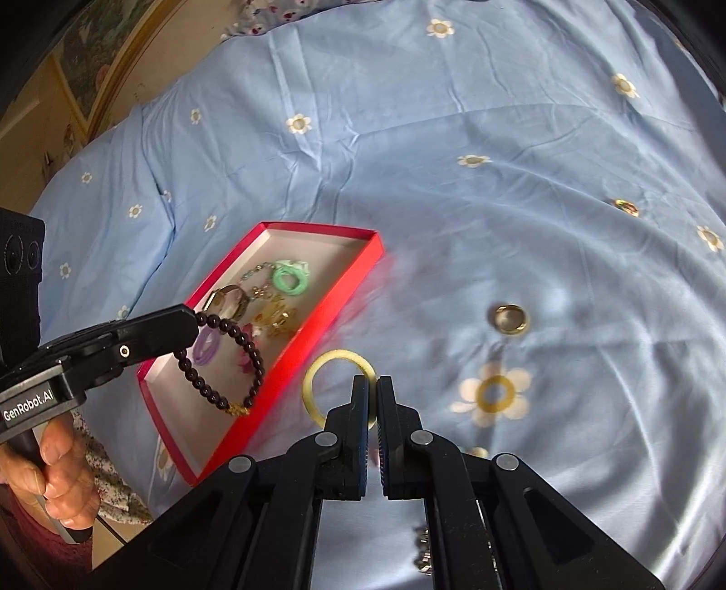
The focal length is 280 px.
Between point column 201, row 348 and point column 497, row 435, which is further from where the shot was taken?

Point column 201, row 348.

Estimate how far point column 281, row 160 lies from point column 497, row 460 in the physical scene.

57.1 centimeters.

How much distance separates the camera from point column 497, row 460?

6.7 centimeters.

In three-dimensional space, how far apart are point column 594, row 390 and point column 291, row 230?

36.4 centimeters.

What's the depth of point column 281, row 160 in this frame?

47.4 centimeters.

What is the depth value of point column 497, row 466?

6.4 centimeters.

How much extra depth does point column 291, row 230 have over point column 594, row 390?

22.7 centimeters.

